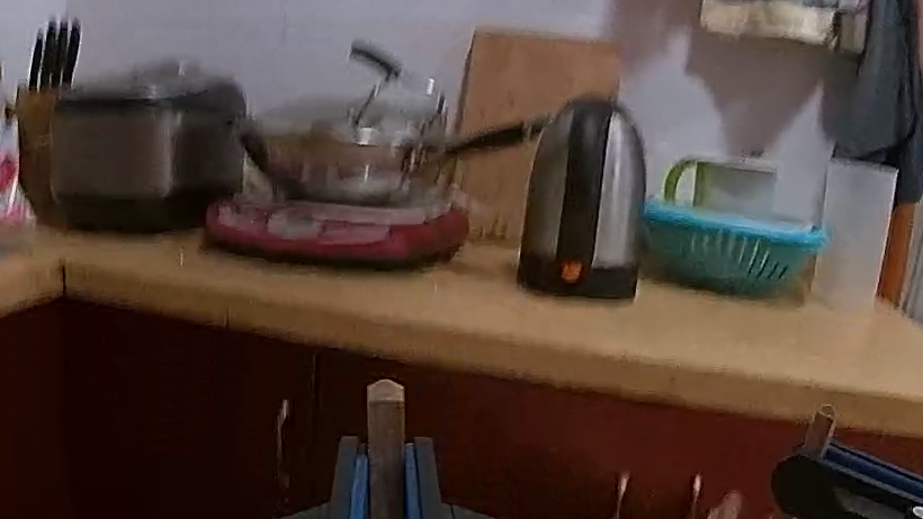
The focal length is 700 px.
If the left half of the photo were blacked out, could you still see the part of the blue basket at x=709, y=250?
yes

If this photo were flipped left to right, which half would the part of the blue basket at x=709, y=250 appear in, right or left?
left

